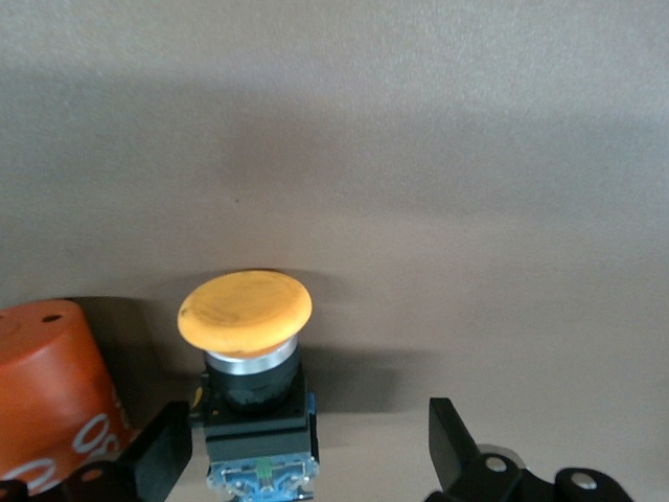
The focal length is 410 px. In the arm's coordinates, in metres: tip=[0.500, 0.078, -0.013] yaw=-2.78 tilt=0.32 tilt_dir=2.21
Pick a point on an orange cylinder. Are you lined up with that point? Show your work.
Orange cylinder: at (48, 393)
Going straight down, the gripper lands at: (312, 408)
Gap right in the image ≈ -0.070 m
Gap up in the image ≈ 0.047 m
Image right, in the arm's axes = (cos(yaw), sin(yaw)) = (cos(-2.78), sin(-2.78)) = (-0.935, -0.354)
Image up, in the arm's axes = (-sin(yaw), cos(yaw)) = (0.354, -0.935)
Move = gap right × image right + gap up × image up = -0.070 × (-0.935, -0.354) + 0.047 × (0.354, -0.935) = (0.082, -0.019) m
Target = tip + move = (0.500, 0.078) + (0.082, -0.019) = (0.582, 0.059) m
Length of the move = √(0.082² + (-0.019)²) = 0.084 m
Lined up (within 0.02 m)? 0.084 ≥ 0.02, so no
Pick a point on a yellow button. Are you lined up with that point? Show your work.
Yellow button: at (247, 312)
Going straight down, the gripper lands at: (312, 408)
Gap right in the image ≈ -0.018 m
Gap up in the image ≈ 0.061 m
Image right, in the arm's axes = (cos(yaw), sin(yaw)) = (cos(-2.78), sin(-2.78)) = (-0.935, -0.354)
Image up, in the arm's axes = (-sin(yaw), cos(yaw)) = (0.354, -0.935)
Move = gap right × image right + gap up × image up = -0.018 × (-0.935, -0.354) + 0.061 × (0.354, -0.935) = (0.038, -0.051) m
Target = tip + move = (0.500, 0.078) + (0.038, -0.051) = (0.538, 0.027) m
Length of the move = √(0.038² + (-0.051)²) = 0.064 m
Lined up (within 0.02 m)? 0.064 ≥ 0.02, so no
